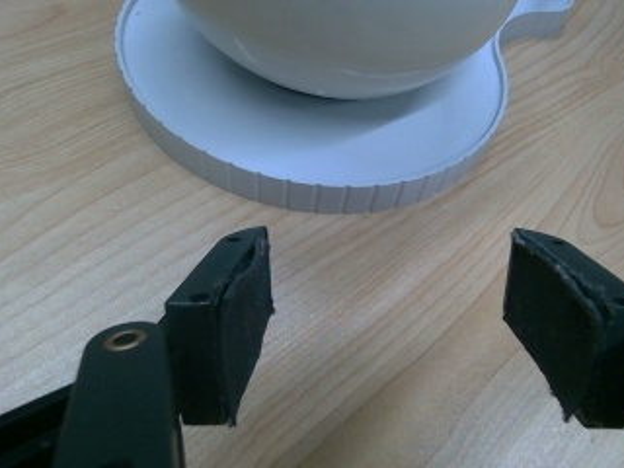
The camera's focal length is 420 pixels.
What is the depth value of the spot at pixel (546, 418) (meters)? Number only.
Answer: 0.122
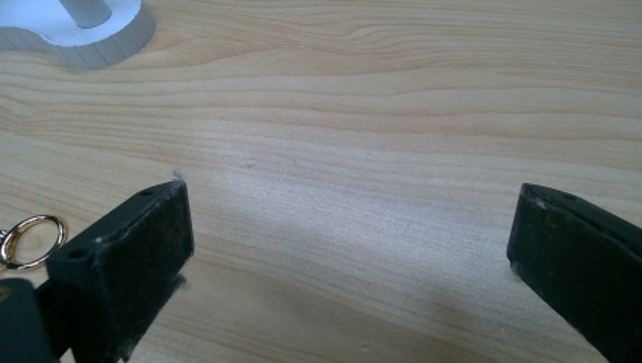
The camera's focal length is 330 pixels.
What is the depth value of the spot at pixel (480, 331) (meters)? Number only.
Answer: 0.106
